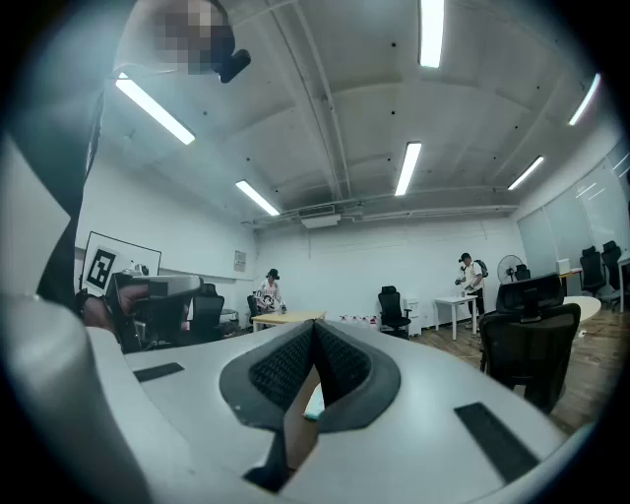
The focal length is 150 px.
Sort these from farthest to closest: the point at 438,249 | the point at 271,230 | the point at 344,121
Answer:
the point at 271,230, the point at 438,249, the point at 344,121

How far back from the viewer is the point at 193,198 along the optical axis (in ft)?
8.747

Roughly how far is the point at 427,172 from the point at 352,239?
2637mm

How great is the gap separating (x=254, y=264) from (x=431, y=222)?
5352 mm

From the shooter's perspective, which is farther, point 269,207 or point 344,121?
point 269,207

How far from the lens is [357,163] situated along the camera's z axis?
2.883m

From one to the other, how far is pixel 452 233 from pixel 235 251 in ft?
19.385

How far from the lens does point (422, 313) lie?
2.887m

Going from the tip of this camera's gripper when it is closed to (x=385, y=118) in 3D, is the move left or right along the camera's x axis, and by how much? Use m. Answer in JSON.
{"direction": "right", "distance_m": 1.188}

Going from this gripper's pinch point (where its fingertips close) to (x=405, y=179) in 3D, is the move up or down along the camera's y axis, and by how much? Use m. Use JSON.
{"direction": "up", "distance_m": 1.210}

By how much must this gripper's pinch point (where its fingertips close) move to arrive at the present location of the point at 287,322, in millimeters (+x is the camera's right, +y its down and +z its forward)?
(-369, 991, 1872)

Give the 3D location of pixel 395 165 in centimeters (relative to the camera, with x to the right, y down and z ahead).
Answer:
(184.4, -190.4, 288.7)

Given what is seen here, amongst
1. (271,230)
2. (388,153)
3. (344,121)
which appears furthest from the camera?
(271,230)

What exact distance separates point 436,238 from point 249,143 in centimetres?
466.0

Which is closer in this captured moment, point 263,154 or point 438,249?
point 263,154

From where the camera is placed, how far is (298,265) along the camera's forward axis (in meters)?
4.149

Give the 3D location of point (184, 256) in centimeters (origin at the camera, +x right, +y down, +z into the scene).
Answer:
(-266.1, 14.7, 248.1)

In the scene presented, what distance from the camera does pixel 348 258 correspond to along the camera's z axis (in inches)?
149.07

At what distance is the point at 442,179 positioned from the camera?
3087mm

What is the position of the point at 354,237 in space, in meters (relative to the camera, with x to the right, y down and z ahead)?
(1.082, -0.309, 3.881)

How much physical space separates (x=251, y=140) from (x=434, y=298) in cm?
500.3

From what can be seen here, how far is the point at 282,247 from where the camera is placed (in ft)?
14.663

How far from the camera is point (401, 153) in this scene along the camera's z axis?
252.7 cm

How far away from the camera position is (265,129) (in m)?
1.920

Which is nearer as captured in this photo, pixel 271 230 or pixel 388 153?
pixel 388 153

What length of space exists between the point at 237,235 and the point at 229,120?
2.964 meters

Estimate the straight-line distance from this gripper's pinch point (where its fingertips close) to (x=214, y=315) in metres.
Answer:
2.546
